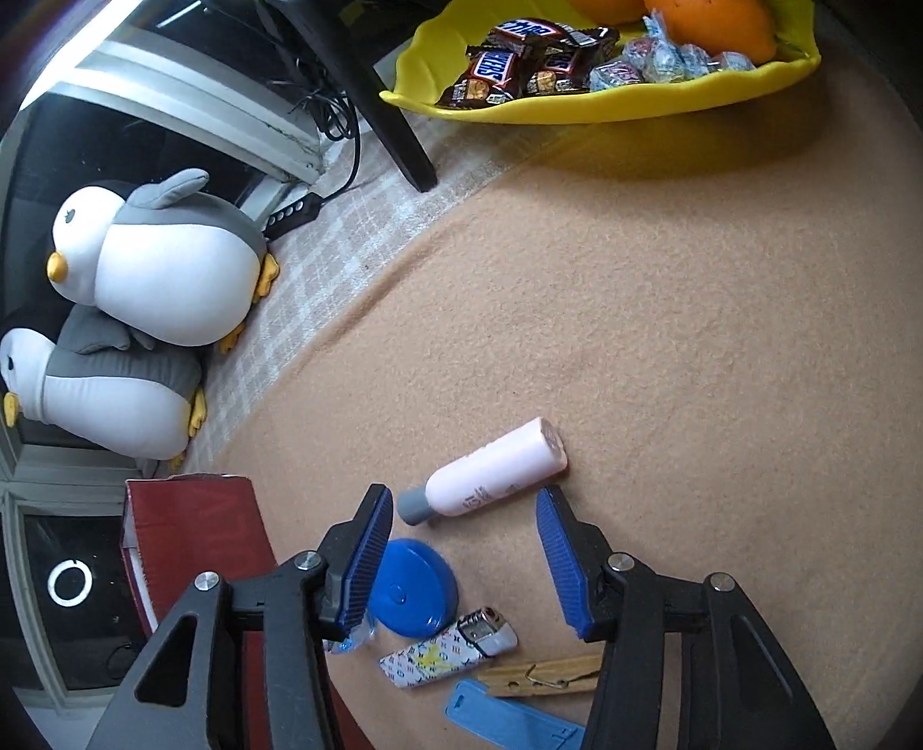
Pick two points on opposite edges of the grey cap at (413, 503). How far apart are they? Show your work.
Real span ~ 1.5 cm
Edge pixels: (408, 490), (420, 523)
Span in pixels = sqrt((420 - 408)**2 + (523 - 490)**2) = 35 px
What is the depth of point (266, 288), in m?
0.243
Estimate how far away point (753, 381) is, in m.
0.094
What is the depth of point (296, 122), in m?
0.197
